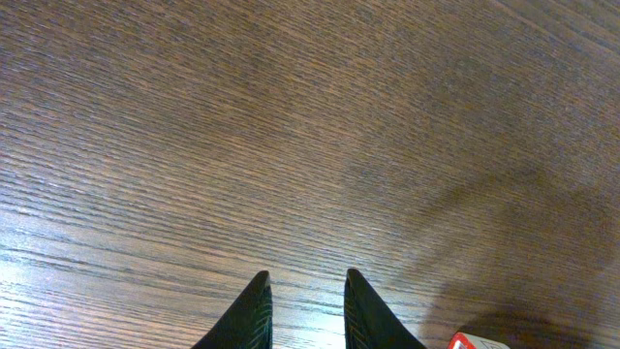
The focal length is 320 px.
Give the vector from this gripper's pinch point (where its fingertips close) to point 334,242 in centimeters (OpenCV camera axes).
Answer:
(1.2, -0.3, 4.7)

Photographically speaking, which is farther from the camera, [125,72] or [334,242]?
[334,242]

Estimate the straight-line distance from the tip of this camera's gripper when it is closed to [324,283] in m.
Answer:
0.053

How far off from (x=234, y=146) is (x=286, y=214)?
3.6 cm

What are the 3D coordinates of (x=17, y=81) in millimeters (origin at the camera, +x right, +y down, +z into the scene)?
(-103, -33, 110)

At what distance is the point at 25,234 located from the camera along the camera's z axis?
0.119 meters

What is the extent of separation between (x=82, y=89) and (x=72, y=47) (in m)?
0.014

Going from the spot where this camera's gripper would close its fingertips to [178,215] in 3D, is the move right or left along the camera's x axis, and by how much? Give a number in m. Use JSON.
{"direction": "left", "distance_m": 0.053}

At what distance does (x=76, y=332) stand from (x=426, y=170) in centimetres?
16.6

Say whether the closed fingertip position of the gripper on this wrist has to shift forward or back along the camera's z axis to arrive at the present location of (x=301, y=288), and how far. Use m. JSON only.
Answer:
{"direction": "forward", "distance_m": 0.048}

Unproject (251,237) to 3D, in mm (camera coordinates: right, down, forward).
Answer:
(-26, 27, 135)

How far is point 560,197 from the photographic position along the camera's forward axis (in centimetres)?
16.1

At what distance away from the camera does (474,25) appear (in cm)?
13.6

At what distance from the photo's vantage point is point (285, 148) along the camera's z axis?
13.1 centimetres

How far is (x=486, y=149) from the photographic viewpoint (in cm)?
14.8

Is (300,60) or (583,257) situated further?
(583,257)

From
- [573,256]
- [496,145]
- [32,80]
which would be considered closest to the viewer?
[32,80]

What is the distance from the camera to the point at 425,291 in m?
0.156

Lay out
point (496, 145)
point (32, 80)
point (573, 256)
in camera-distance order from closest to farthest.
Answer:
point (32, 80), point (496, 145), point (573, 256)

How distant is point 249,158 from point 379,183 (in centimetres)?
5.8

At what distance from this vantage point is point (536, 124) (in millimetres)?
150

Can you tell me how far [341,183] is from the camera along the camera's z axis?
0.452 feet

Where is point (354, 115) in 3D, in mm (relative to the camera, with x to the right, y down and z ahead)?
(18, -25, 133)

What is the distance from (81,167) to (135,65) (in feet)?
0.143

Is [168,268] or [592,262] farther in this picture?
[592,262]

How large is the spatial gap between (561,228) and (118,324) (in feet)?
0.718

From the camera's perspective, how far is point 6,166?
114mm
